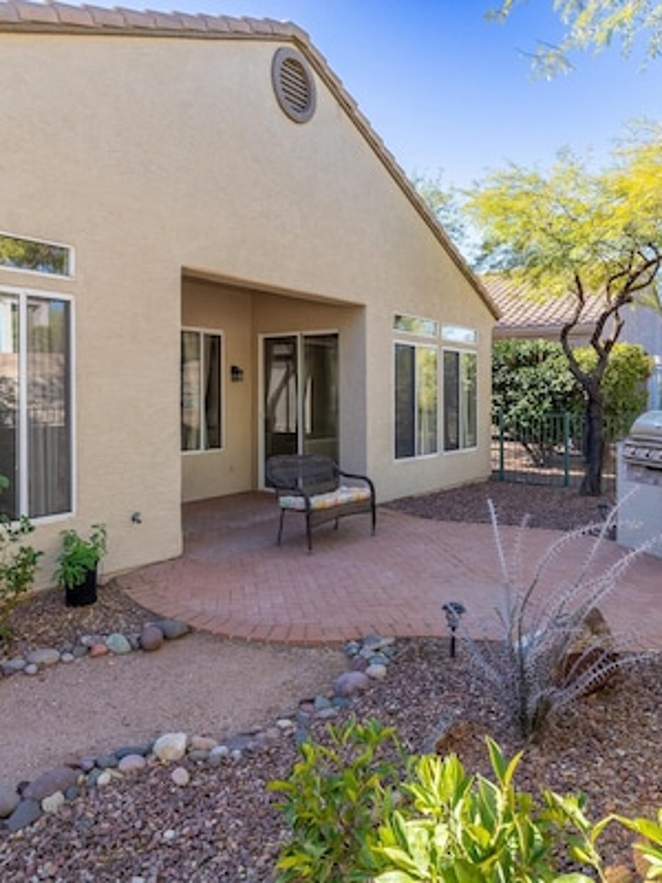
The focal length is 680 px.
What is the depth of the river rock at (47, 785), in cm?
334.8
